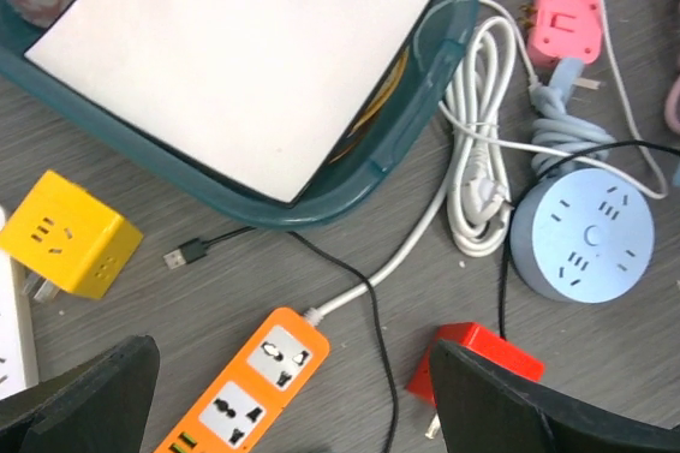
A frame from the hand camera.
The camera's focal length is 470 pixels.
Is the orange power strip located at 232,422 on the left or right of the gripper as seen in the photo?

Should be left.

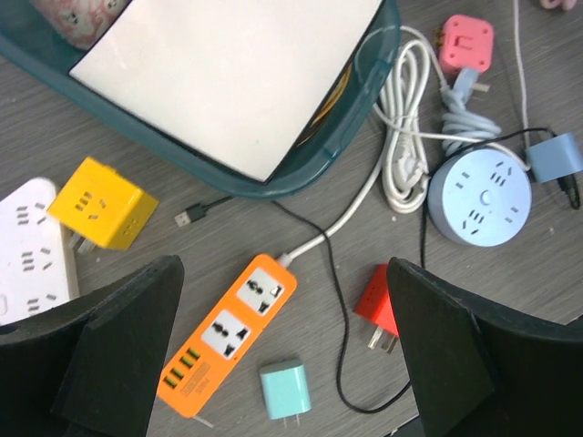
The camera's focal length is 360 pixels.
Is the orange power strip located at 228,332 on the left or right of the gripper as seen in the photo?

Should be left.

